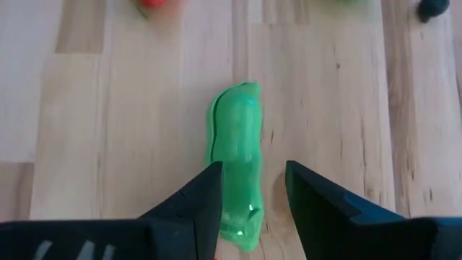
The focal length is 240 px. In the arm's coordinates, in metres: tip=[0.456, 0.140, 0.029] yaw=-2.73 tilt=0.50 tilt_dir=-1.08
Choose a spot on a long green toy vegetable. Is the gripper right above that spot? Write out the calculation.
Long green toy vegetable: pixel (237, 173)
Spot straight below the gripper: (257, 170)
Gap right in the picture ~ -0.010 m
Gap up in the picture ~ -0.001 m
Picture right, in the arm's axes = (cos(yaw), sin(yaw)) = (cos(-2.73), sin(-2.73)) = (-0.916, -0.400)
Picture up, in the arm's axes = (-sin(yaw), cos(yaw)) = (0.400, -0.916)
Move = gap right * picture right + gap up * picture up = -0.010 * (-0.916, -0.400) + (-0.001) * (0.400, -0.916) = (0.009, 0.005) m
Goal = tip + move = (0.456, 0.140) + (0.009, 0.005) = (0.465, 0.145) m
Length of the move = sqrt(0.009**2 + 0.005**2) = 0.010 m
Lined up (within 0.02 m)? 0.010 < 0.02, so yes
